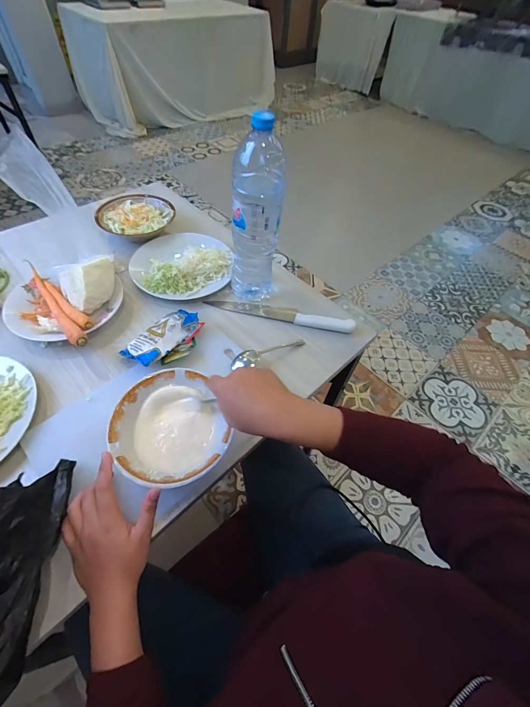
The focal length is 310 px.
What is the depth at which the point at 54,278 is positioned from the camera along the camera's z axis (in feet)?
2.080

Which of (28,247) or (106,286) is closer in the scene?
(106,286)

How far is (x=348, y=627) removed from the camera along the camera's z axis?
27.4cm

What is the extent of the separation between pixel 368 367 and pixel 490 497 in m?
1.191

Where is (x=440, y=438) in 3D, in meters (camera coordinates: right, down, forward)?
(0.217, 0.105, 0.390)

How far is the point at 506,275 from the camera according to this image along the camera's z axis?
199.3 centimetres

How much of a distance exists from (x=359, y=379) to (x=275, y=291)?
855mm

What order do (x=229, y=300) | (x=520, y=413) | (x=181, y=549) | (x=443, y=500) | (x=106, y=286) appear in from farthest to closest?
(x=520, y=413) > (x=181, y=549) > (x=229, y=300) > (x=106, y=286) > (x=443, y=500)

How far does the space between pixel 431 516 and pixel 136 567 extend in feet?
1.081

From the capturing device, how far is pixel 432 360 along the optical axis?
1519 millimetres

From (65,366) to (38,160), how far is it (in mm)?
341

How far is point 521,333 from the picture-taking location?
5.481ft

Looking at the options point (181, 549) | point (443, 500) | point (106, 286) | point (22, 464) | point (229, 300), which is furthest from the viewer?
point (181, 549)

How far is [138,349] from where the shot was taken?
52.5 centimetres

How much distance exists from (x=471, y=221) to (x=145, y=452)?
282.1 centimetres

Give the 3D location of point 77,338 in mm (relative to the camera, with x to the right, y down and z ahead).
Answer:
(-298, -24, 500)

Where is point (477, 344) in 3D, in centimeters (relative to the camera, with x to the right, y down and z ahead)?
(106.5, -4.4, 157.5)

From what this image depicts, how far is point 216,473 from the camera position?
0.458 m

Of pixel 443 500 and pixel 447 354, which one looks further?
pixel 447 354

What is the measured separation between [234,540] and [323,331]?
17.07 inches

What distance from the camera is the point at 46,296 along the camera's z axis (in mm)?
603

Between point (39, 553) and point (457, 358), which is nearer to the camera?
point (39, 553)

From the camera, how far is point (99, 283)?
575 mm
